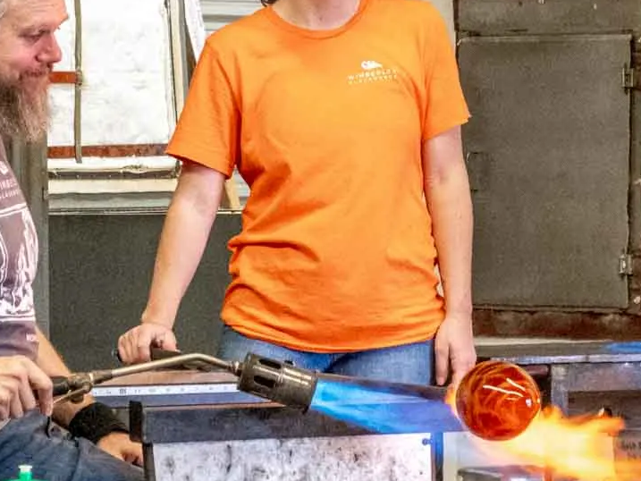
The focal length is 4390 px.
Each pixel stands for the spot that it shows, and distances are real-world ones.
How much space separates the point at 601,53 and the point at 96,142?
4.31 m

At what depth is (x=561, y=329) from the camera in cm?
1222

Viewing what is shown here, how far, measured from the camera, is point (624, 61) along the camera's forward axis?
1204 centimetres

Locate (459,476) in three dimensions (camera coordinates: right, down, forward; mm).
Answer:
(327, 552, 10311)

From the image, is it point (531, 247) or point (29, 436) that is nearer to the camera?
point (29, 436)

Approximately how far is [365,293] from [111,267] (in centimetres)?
618

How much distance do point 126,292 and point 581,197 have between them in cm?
325

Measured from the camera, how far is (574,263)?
39.8 feet

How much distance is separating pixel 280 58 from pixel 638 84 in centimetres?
306

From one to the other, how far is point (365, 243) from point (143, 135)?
24.0 feet

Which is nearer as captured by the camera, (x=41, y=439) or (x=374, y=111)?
(x=41, y=439)

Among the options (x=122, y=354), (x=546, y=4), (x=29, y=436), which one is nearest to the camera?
(x=29, y=436)

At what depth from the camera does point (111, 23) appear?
16.2 m

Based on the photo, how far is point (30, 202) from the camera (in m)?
13.3

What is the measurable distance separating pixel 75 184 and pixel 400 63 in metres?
6.70

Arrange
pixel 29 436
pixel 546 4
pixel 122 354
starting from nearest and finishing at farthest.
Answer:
pixel 29 436
pixel 122 354
pixel 546 4

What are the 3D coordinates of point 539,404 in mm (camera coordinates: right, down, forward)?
(391, 293, 7851)

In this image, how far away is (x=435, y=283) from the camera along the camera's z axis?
9.32m

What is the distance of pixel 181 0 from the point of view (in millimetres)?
16758

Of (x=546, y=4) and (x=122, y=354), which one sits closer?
(x=122, y=354)

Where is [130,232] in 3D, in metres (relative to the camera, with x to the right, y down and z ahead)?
(-0.66, -0.03, 15.17)

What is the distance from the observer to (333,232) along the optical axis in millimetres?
8956

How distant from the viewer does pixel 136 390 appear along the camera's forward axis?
7.97 metres
